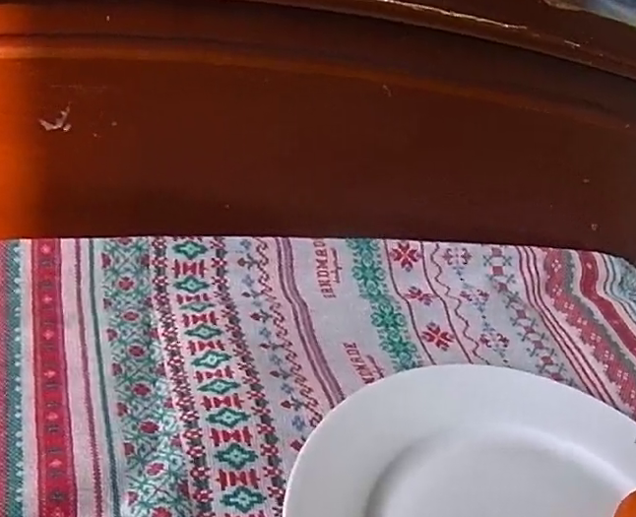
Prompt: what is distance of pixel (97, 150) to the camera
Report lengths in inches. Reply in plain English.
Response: From the viewpoint of this photo, pixel (97, 150) is 13.4 inches away.

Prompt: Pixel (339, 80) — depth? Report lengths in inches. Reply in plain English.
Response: Pixel (339, 80) has a depth from the camera of 13.7 inches.

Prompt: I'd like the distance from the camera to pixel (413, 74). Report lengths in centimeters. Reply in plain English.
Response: Seen from the camera, pixel (413, 74) lies at a depth of 35.2 centimeters.

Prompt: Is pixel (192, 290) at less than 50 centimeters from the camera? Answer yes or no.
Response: yes

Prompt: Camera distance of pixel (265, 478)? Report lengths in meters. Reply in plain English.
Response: The camera sees pixel (265, 478) at a depth of 0.262 meters.

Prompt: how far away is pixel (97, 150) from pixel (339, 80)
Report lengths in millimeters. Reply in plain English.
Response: In the real scene, pixel (339, 80) and pixel (97, 150) are separated by 118 millimeters, point to point.

